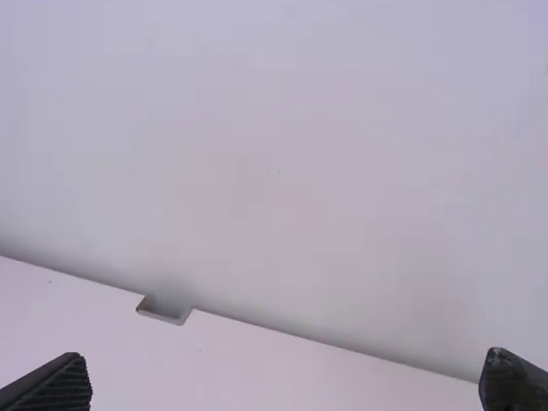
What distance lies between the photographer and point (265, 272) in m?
0.48

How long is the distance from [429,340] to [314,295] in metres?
0.14

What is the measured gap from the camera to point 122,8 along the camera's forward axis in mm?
387

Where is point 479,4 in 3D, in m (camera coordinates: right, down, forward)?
(0.159, -0.155, 0.316)

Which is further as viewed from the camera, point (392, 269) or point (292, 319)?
point (292, 319)

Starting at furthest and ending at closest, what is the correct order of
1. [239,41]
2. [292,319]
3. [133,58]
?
[292,319] → [133,58] → [239,41]

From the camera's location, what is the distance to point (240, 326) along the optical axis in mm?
495

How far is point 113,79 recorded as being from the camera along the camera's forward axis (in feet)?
1.38

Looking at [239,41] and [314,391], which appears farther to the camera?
[314,391]

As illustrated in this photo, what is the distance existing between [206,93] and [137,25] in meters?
0.09

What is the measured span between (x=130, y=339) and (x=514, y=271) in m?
0.42

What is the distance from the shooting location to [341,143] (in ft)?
1.28

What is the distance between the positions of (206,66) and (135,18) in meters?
0.08

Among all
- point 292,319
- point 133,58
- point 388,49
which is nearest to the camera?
point 388,49

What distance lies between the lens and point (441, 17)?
325 mm

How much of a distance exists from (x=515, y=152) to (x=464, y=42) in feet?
0.35

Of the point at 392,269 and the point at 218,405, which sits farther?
the point at 392,269

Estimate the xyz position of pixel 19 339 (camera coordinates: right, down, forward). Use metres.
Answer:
(-0.282, 0.148, 0.444)

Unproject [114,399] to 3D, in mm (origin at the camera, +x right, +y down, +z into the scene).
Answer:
(-159, 193, 396)

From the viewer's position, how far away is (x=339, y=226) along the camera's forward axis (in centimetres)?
43.0

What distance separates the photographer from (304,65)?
1.204ft

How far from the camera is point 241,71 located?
38.4cm

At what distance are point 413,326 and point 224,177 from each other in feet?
0.91
